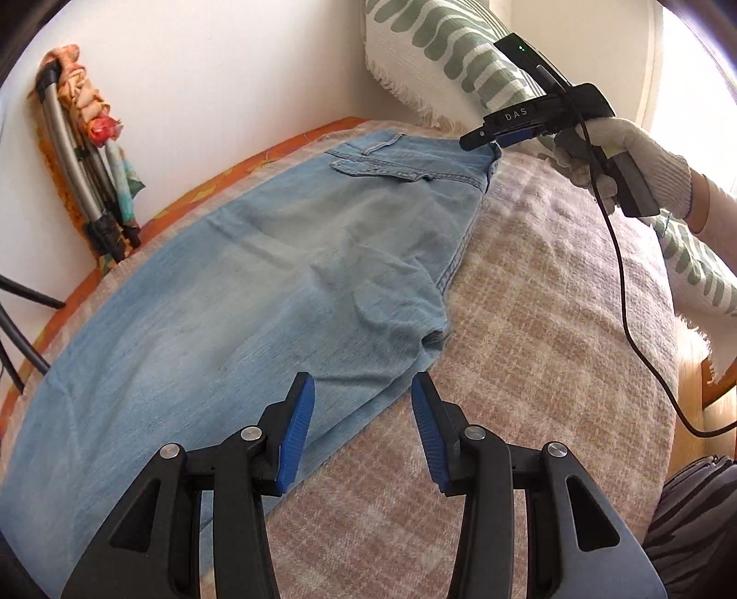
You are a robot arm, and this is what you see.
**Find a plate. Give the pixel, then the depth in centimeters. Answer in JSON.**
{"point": null, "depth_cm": null}

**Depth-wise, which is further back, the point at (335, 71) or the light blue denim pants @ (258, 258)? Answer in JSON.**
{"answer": "point at (335, 71)"}

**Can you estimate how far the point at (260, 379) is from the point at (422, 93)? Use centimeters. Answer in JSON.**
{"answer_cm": 47.1}

